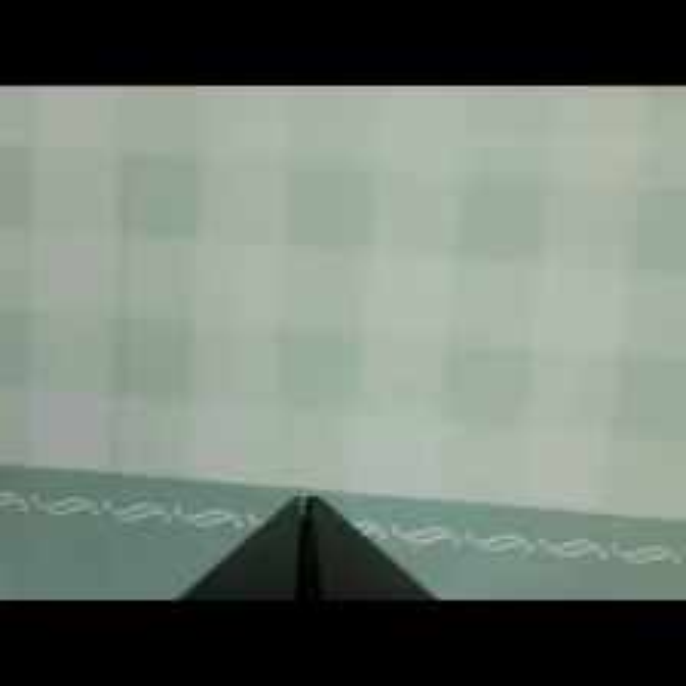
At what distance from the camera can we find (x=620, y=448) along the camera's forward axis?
357 mm

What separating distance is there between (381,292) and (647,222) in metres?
0.134

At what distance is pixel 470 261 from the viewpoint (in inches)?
13.80

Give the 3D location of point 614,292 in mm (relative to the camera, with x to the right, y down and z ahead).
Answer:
(157, -44, 349)

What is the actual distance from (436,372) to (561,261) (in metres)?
0.082

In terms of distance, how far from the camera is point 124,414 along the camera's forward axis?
363 millimetres

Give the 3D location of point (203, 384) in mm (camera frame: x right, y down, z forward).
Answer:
(-48, 2, 361)

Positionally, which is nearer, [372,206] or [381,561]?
[381,561]

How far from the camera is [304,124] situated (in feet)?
1.144

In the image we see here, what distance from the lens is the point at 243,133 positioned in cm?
35.0

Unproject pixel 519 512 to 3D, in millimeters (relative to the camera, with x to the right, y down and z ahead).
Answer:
(114, 68, 363)

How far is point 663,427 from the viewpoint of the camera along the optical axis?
35.6 centimetres

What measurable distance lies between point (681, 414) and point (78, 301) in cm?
31.1

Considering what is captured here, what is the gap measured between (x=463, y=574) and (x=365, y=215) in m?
0.192

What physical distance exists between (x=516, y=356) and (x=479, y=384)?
0.90 inches

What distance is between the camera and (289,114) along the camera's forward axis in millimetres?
349

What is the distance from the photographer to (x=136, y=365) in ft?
1.187

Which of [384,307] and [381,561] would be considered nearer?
[381,561]

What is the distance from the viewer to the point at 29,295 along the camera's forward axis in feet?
1.186

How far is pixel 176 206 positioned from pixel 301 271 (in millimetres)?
71

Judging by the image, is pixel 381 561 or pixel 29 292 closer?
pixel 381 561
